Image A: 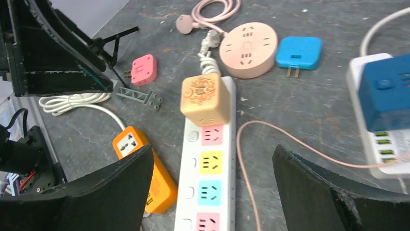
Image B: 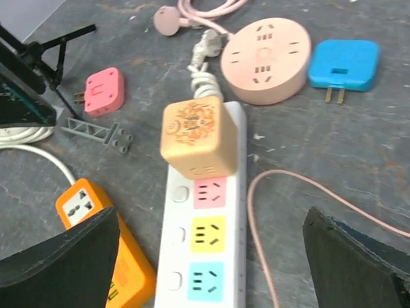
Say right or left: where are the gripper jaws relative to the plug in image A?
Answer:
left
